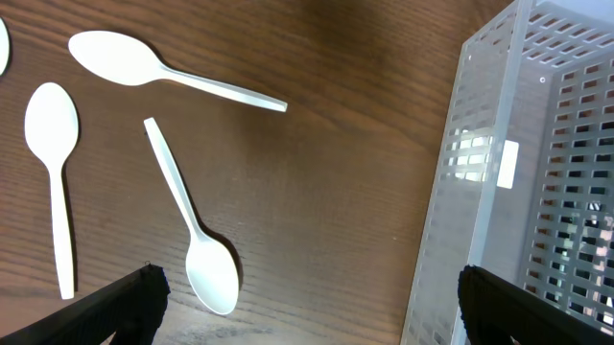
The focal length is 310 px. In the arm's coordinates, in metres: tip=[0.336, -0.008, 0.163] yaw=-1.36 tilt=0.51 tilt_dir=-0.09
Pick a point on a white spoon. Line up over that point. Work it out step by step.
White spoon: at (52, 121)
Spot straight below the gripper: (273, 218)
Offset right in the image: about -0.176 m
Offset up in the image: about 0.079 m
Image right, in the arm's axes = (cos(yaw), sin(yaw)) = (cos(-1.36), sin(-1.36)) = (0.209, -0.978)
Image up, in the arm's axes = (-sin(yaw), cos(yaw)) = (0.978, 0.209)
Move = offset right * image right + offset up * image up = -0.176 * (0.209, -0.978) + 0.079 * (0.978, 0.209) = (0.040, 0.189) m
Goal = tip + move = (0.336, -0.008) + (0.040, 0.189) = (0.376, 0.181) m
Length of the move = sqrt(0.040^2 + 0.189^2) = 0.193 m
Lined up to begin with (within 0.02 m)? 0.193 >= 0.02, so no
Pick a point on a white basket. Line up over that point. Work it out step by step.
White basket: at (521, 206)
Spot straight below the gripper: (273, 218)
Offset right in the image: about 0.237 m
Offset up in the image: about 0.011 m
Image right, in the arm's axes = (cos(yaw), sin(yaw)) = (cos(-1.36), sin(-1.36)) = (0.209, -0.978)
Image up, in the arm's axes = (-sin(yaw), cos(yaw)) = (0.978, 0.209)
Move = offset right * image right + offset up * image up = 0.237 * (0.209, -0.978) + 0.011 * (0.978, 0.209) = (0.060, -0.229) m
Goal = tip + move = (0.336, -0.008) + (0.060, -0.229) = (0.396, -0.237) m
Length of the move = sqrt(0.060^2 + (-0.229)^2) = 0.237 m
Lined up to begin with (within 0.02 m)? 0.237 >= 0.02, so no
